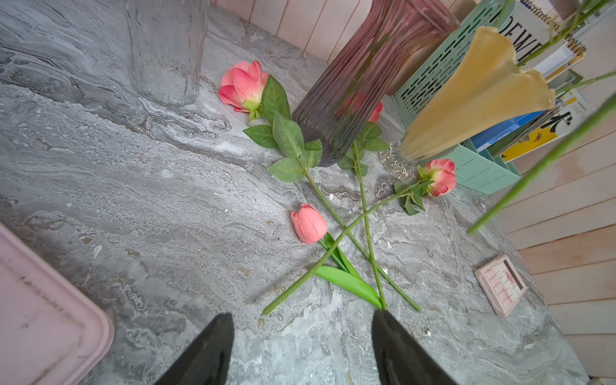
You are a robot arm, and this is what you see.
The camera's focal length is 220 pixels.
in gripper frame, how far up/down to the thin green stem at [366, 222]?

Down by 3.6 in

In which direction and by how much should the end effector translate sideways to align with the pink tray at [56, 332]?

Left by 5.8 in

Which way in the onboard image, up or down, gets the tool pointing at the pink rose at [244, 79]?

Up

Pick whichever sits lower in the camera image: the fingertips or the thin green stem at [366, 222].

The fingertips

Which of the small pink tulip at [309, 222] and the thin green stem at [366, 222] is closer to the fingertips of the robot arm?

The small pink tulip

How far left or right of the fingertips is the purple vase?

Right by 3.7 in

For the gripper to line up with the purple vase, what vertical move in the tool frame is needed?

Up by 5.2 in

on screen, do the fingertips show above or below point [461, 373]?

Above

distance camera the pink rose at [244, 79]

Roughly 11.3 in

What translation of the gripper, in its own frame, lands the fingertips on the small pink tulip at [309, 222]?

Right by 0.3 in, down by 1.8 in and forward by 5.6 in

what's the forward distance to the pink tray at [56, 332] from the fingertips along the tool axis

Roughly 0.7 in

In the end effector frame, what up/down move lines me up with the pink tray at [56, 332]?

Down by 1.4 in

